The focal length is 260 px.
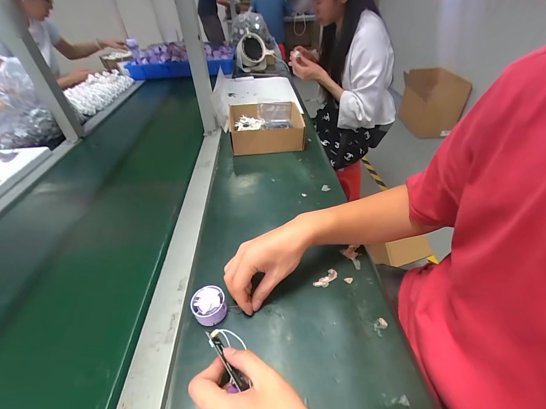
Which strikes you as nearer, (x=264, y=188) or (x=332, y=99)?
(x=264, y=188)

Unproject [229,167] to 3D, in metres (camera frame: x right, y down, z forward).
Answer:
(-0.114, -0.098, 0.679)

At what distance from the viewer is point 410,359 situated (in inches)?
12.78

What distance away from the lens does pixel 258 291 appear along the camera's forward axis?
1.201ft

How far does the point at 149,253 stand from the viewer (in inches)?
30.51

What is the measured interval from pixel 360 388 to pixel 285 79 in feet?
4.18

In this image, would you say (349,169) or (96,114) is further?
(349,169)

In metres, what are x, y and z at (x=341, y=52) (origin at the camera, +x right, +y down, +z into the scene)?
(0.280, -0.618, 1.047)

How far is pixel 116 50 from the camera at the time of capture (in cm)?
131.3

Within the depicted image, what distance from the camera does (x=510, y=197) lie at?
0.806 feet

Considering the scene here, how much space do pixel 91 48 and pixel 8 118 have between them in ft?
2.80

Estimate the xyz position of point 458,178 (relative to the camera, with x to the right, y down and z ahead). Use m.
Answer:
(0.222, -0.032, 0.308)

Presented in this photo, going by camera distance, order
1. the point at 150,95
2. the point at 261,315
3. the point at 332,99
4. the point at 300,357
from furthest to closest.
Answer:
1. the point at 150,95
2. the point at 332,99
3. the point at 261,315
4. the point at 300,357

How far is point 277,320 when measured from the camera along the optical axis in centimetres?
36.3

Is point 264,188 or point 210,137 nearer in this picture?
point 264,188

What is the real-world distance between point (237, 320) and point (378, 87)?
88.4cm

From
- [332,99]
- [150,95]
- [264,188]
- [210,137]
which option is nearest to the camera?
[264,188]

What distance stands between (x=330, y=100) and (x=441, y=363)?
98.6cm

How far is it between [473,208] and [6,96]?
1.02m

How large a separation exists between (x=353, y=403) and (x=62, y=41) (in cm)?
172.8

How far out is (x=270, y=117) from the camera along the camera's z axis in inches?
33.39

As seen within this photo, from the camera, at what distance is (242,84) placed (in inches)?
44.77

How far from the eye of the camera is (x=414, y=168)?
2.05 meters
